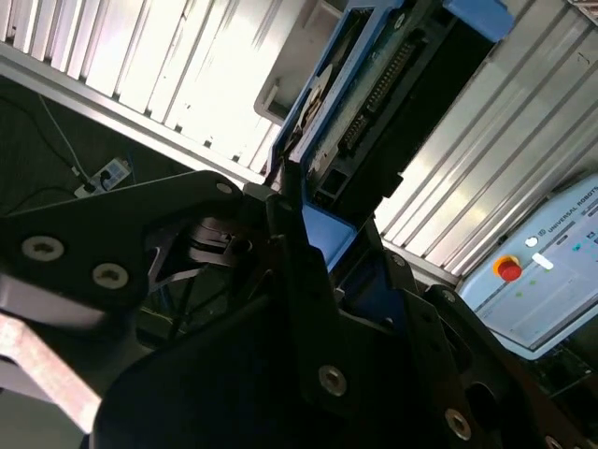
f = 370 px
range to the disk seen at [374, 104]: 4.5 in
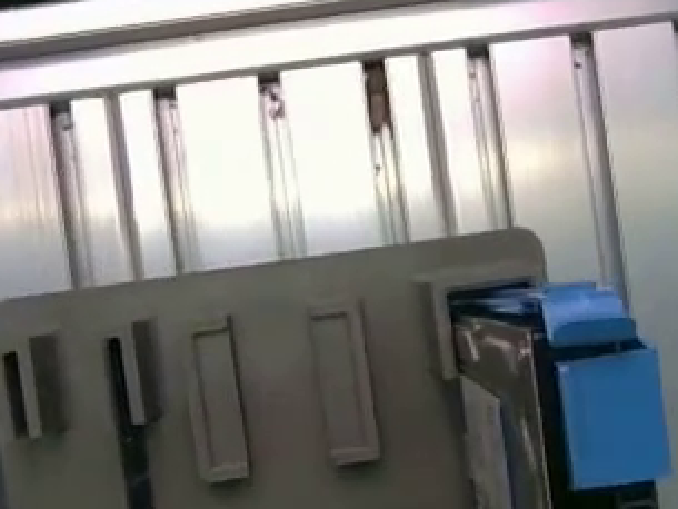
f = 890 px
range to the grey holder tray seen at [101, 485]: 12.8 in
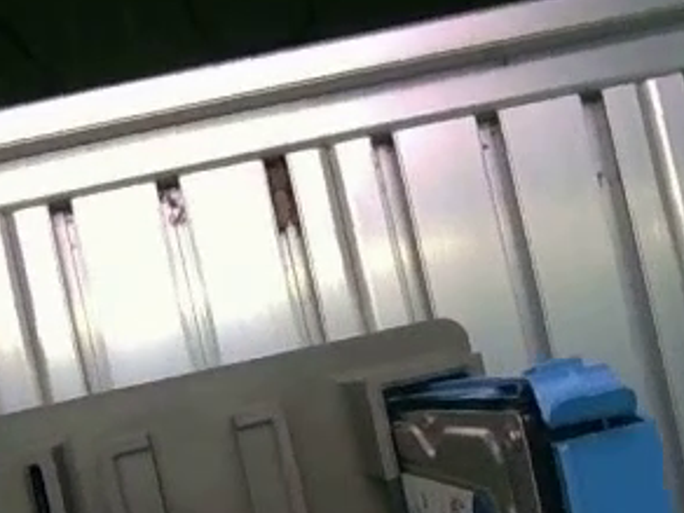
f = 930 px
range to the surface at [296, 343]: 13.3 in
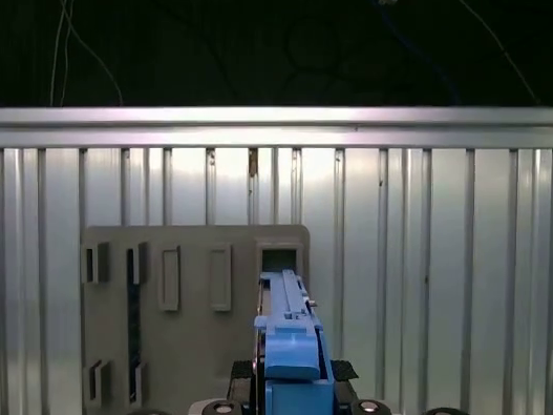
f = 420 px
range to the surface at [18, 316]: 15.1 in
